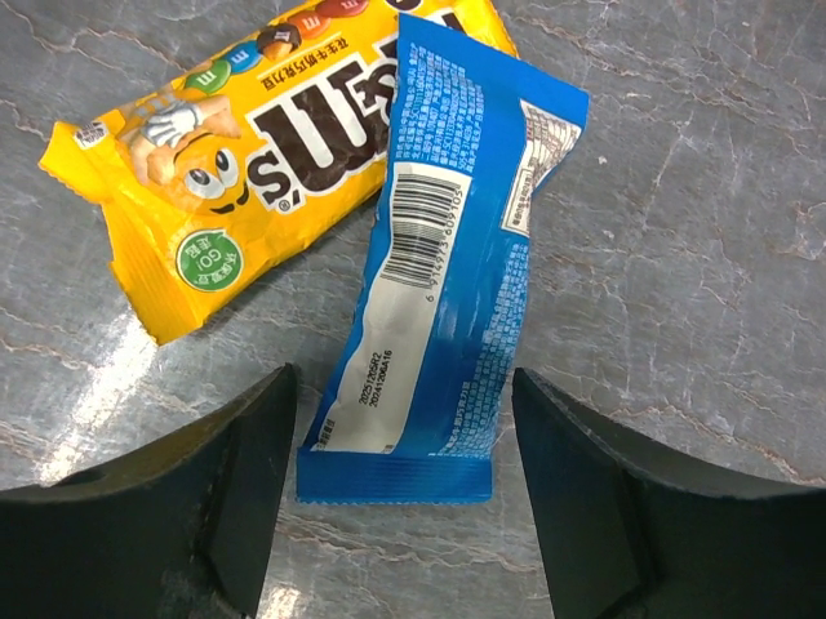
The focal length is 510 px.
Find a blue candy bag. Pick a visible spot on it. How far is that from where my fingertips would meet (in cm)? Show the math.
Where the fingertips would meet: at (404, 381), depth ≈ 14.9 cm
Blue candy bag: at (483, 125), depth ≈ 13.3 cm
Forward = object depth - fingertip depth = 13.3 - 14.9 = -1.6 cm
Right of the fingertips ≈ 2.1 cm
Down from the fingertips ≈ -7.0 cm
Total distance = √(forward² + right² + down²) = √((-1.6)² + 2.1² + (-7.0)²) = 7.5 cm
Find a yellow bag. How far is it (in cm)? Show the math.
Pixel: (216, 174)
Edge pixels: (239, 43), (348, 212)
Span in the image = √((348 - 239)² + (212 - 43)²) = 201 px
Physical span ≈ 5.3 cm
Depth = focal length · physical span / span in the image = 510 · 5.3 / 201 = 13.4 cm
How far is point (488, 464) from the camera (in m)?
0.160
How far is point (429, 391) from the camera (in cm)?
13.9
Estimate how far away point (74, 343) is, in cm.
14.2
